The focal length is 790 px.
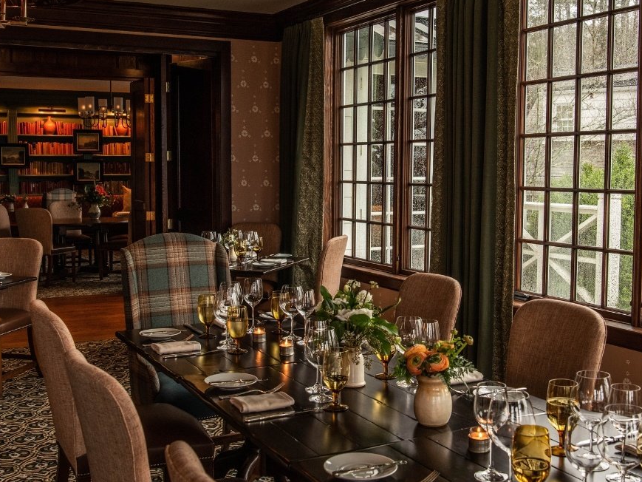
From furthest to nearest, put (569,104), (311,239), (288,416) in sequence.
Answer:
(311,239) > (569,104) > (288,416)

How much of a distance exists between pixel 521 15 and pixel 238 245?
8.34ft

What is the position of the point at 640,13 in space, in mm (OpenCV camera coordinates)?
(1534, -1091, 3672)

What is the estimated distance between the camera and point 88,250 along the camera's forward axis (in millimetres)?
12355

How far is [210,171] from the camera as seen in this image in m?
7.52

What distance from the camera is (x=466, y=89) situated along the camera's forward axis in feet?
15.1

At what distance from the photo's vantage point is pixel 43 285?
32.9 feet

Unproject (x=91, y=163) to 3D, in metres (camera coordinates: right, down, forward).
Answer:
(-4.18, -1.42, 14.55)

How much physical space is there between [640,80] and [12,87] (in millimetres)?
12389

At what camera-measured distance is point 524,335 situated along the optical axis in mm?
2947

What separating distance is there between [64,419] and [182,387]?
3.48 ft

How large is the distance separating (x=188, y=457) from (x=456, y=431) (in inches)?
41.6

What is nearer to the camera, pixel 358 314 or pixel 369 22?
pixel 358 314

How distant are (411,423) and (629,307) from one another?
2057 mm

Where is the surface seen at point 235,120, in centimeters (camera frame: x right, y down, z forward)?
(-80, -113, 739)

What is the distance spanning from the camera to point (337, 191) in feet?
22.1

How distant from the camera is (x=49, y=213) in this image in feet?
31.6

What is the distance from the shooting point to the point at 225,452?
350cm

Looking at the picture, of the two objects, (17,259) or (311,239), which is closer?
(17,259)

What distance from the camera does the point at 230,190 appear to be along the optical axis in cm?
742

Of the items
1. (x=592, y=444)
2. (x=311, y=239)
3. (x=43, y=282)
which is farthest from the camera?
(x=43, y=282)

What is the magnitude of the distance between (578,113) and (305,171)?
9.94ft

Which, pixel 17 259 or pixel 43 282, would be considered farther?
pixel 43 282
